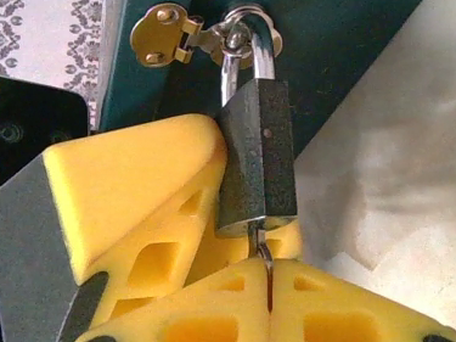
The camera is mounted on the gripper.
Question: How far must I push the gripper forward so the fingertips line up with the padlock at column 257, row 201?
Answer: Counting only the direction the gripper points, the padlock at column 257, row 201 is ahead of the jaw tips by 0.006 m.

